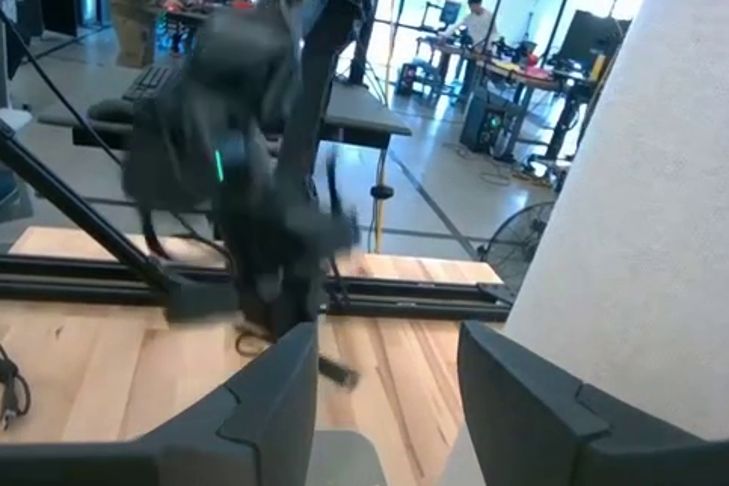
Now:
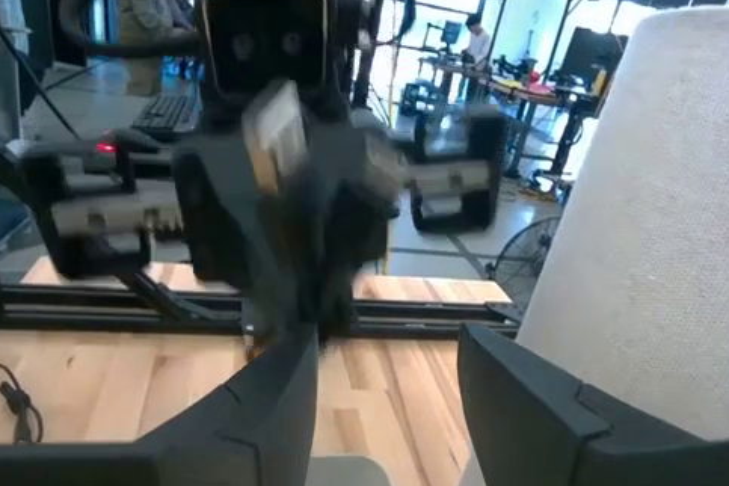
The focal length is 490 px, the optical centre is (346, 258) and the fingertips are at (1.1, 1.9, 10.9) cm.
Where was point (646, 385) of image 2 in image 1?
[643, 358]
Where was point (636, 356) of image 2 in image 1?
[633, 328]
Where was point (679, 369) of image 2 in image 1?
[676, 340]
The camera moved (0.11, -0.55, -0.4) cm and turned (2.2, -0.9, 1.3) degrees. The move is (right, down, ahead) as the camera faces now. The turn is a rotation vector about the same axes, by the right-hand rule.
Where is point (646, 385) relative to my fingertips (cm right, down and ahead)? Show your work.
Same point in image 1: (643, 358)
Lens distortion: small
Corrected for the turn = (643, 358) rotated by (-2.2, 0.9, -1.3) degrees = (659, 372)
Parallax in x = 659 − 646 = 13 px
Pixels from centre = 659 − 346 = 313 px
Depth = (focal length × move right − pixels from centre × move ahead) / parallax = (490 × 0.11 − 313 × (-0.4)) / 13 = (53.9 − (-125.2)) / 13 = 179.1 / 13 = 13.8 cm
Right of the camera ≈ 8.6 cm
Down from the camera ≈ 3.6 cm
Offset = (right, down, depth) − fingertips = (8.6, 3.6, 13.8) − (1.1, 1.9, 10.9) = (7.5, 1.7, 2.9) cm
Between the fingers? no
